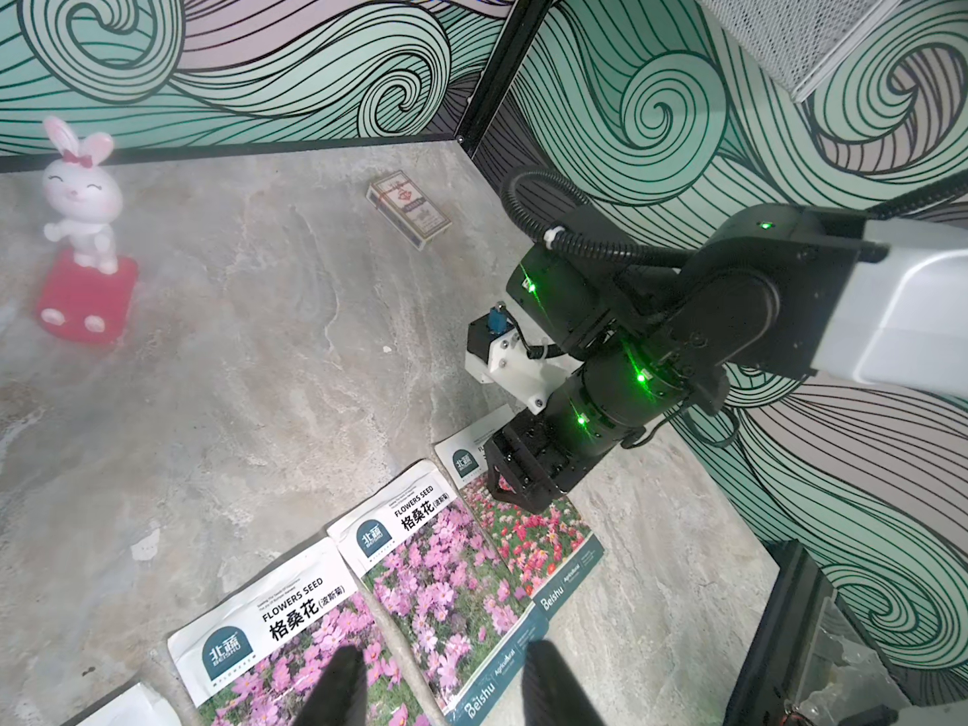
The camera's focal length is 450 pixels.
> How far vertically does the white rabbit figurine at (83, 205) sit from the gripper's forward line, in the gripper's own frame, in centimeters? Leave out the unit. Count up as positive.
6.6
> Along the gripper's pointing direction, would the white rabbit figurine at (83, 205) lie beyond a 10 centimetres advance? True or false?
true
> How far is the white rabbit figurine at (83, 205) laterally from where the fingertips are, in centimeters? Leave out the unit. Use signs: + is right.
-23.4
